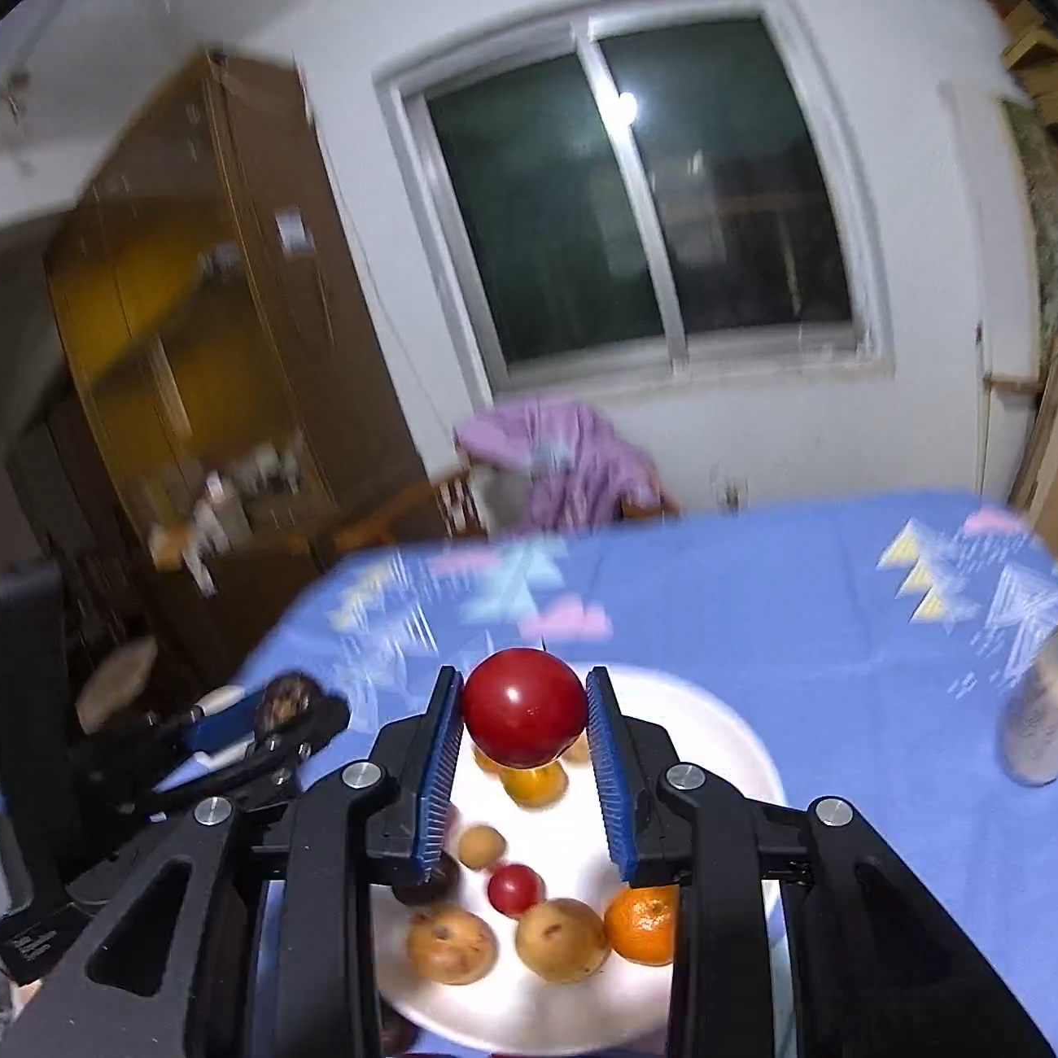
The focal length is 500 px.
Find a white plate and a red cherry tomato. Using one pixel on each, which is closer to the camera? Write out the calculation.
White plate: at (556, 832), depth ≈ 27.0 cm
Red cherry tomato: at (524, 703), depth ≈ 10.8 cm
Compare the depths: 10.8 < 27.0
Answer: red cherry tomato
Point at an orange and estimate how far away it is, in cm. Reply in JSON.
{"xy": [637, 920], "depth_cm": 17.6}
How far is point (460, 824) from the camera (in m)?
0.289
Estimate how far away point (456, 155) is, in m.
1.115
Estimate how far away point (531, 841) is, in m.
0.269
